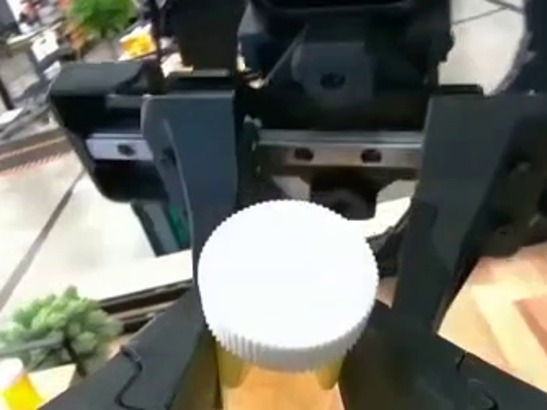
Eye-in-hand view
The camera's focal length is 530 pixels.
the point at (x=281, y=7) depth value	0.166 m.
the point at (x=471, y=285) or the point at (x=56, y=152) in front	The point at (x=471, y=285).
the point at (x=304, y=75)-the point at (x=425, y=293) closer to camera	The point at (x=425, y=293).
